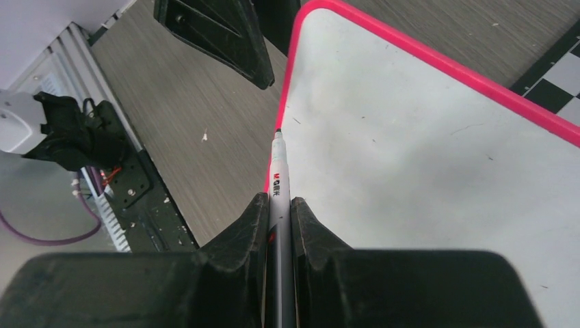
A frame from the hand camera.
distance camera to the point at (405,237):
24cm
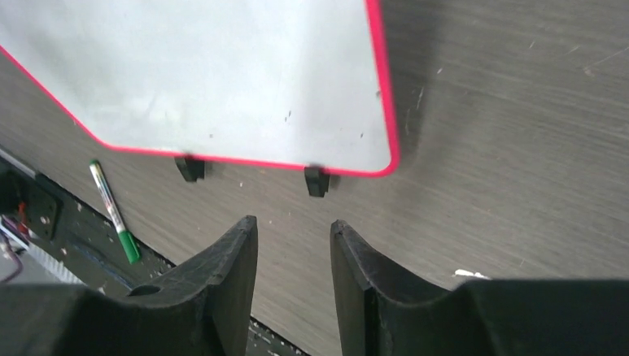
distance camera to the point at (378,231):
31cm
